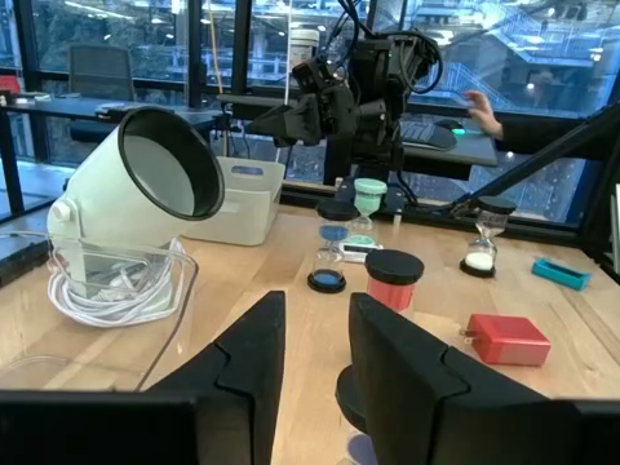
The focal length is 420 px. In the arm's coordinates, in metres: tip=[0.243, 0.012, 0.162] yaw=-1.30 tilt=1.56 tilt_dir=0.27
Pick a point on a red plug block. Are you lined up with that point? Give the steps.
Red plug block: at (509, 342)
Going straight down, the gripper lands: below the picture
Error right in the picture ≈ 0.215 m
Error up in the picture ≈ 0.222 m
Picture right, in the arm's axes = (cos(yaw), sin(yaw)) = (cos(-1.30), sin(-1.30)) = (0.267, -0.964)
Picture up, in the arm's axes = (-sin(yaw), cos(yaw)) = (0.964, 0.267)
Move = error right × picture right + error up × picture up = 0.215 × (0.267, -0.964) + 0.222 × (0.964, 0.267) = (0.271, -0.148) m
Goal = tip + move = (0.243, 0.012) + (0.271, -0.148) = (0.514, -0.136) m
Distance to move = √(0.271² + (-0.148)²) = 0.309 m
Lined up (within 0.02 m)? 0.309 ≥ 0.02, so no
